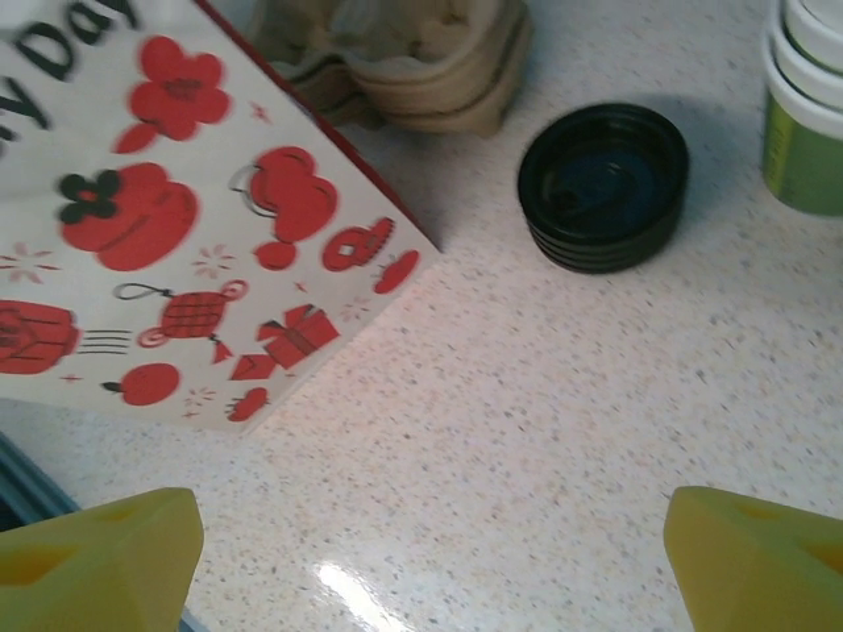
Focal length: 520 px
To look directly at the black lid at 603,174, should a person facing the camera head-on turn left or right?
left
Is a small leftward camera yaw a good way to centre the black lid at 603,174?
no
